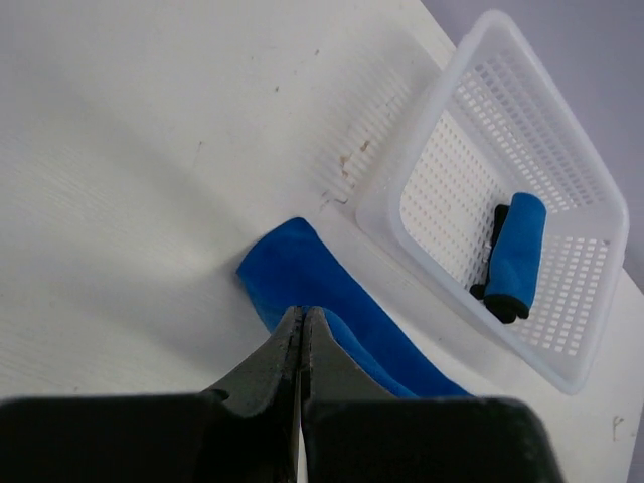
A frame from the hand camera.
**What's the range from the camera to pixel (612, 47)? Give it in mm. No need to be exact.**
414 millimetres.

**What's the z-distance of pixel (191, 81) from the camera? Give it in mm. No need to be exact.**
316 millimetres.

**depth from camera for pixel (254, 60)
Give it in mm. No need to be exact.**
345 millimetres.

**delta depth pixel (548, 162) vs pixel (261, 218)? Give it in mm. No need to be exact.**
134 millimetres.

